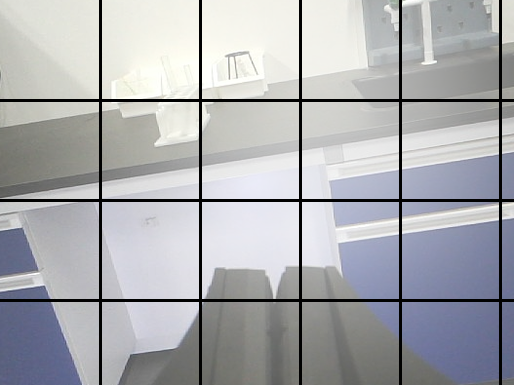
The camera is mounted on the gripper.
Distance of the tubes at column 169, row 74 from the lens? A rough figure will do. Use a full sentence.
Measured from the camera, the tubes at column 169, row 74 is 151cm away.

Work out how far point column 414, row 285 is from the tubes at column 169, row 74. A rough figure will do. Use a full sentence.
Going straight from point column 414, row 285 to the tubes at column 169, row 74 covers 96cm.

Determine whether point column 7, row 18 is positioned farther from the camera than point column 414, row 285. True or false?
true

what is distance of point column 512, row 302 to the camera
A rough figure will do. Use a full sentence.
The camera sees point column 512, row 302 at a depth of 107cm.

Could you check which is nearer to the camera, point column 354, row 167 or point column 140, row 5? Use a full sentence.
The nearer to the camera, of point column 354, row 167 and point column 140, row 5, is point column 354, row 167.

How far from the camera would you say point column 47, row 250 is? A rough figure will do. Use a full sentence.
The z-distance from the camera to point column 47, row 250 is 115cm.

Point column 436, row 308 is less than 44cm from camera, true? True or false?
false

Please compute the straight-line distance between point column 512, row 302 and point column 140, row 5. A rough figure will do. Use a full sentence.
Point column 512, row 302 and point column 140, row 5 sit about 137cm from each other.

